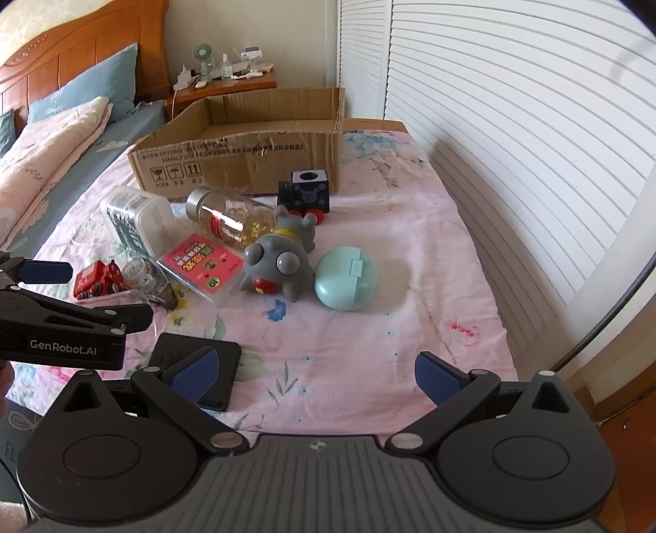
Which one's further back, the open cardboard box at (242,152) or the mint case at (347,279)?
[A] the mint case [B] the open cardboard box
B
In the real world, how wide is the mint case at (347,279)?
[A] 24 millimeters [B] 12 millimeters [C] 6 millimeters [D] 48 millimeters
D
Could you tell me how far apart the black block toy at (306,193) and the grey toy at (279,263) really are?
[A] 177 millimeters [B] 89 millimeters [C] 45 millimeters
B
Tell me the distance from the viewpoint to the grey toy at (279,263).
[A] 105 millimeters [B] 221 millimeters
B
